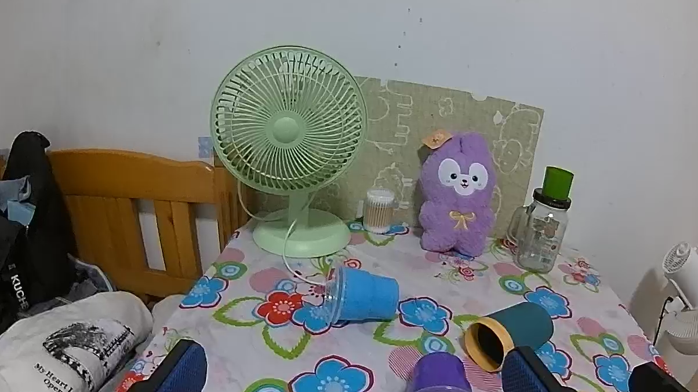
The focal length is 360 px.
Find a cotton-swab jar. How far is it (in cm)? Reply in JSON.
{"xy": [381, 209], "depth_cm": 66.8}
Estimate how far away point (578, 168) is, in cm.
64.4
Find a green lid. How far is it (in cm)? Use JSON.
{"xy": [558, 183], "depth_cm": 52.6}
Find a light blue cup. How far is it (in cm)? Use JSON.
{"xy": [362, 294], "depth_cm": 41.2}
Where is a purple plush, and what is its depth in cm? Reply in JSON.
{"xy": [455, 201], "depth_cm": 59.7}
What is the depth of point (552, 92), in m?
0.58
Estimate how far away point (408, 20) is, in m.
0.56
